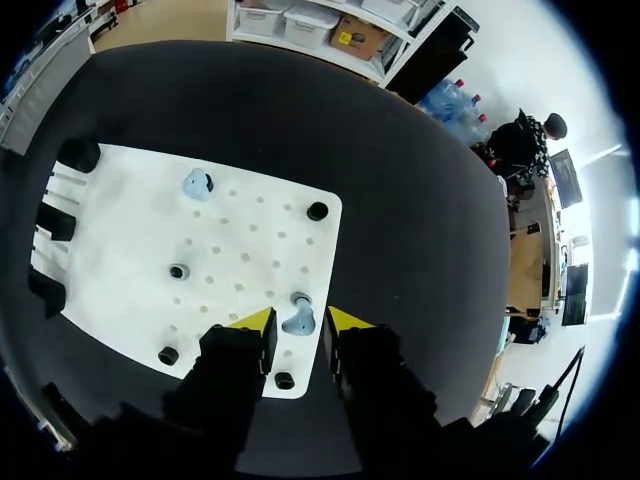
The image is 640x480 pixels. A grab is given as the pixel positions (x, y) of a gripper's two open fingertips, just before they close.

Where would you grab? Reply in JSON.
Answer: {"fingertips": [[178, 211], [226, 180]]}

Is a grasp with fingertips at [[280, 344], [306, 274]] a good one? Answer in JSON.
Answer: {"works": true}

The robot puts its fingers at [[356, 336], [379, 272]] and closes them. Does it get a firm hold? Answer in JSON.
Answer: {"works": false, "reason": "misses"}

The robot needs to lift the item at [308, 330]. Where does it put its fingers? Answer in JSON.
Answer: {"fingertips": [[270, 293], [318, 324]]}

